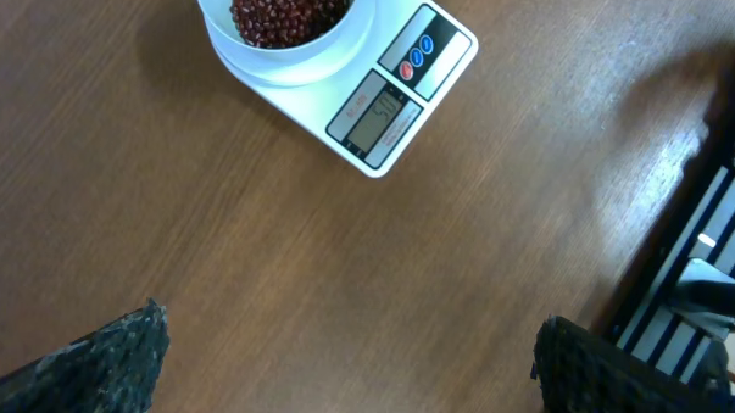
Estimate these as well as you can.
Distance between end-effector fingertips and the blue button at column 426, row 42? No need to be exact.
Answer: 0.30 metres
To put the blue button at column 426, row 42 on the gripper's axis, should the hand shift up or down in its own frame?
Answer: up
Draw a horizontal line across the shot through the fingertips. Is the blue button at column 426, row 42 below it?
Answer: no
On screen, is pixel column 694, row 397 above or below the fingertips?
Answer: below
